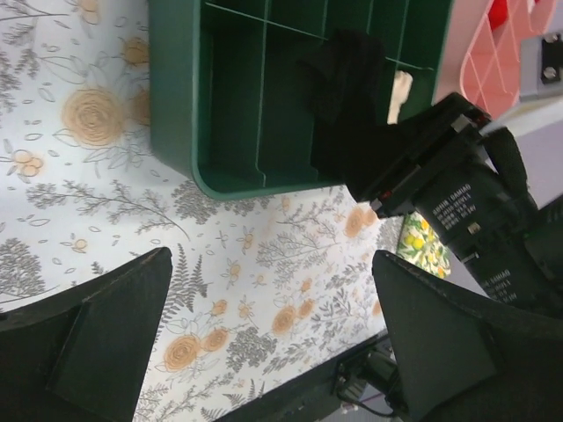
- the surface at (398, 178) camera depth: 25.4 centimetres
- the surface at (200, 343) distance from lens: 36.2 centimetres
- sensor-to-surface at (245, 103) distance: 25.0 centimetres
- the surface at (527, 165) z-depth: 68.3 centimetres
- distance from camera to the surface at (321, 97): 27.2 centimetres
- the surface at (281, 178) z-depth: 27.3 centimetres
- real distance the surface at (527, 165) to the surface at (200, 343): 70.7 centimetres
- distance camera to the surface at (296, 314): 46.7 centimetres
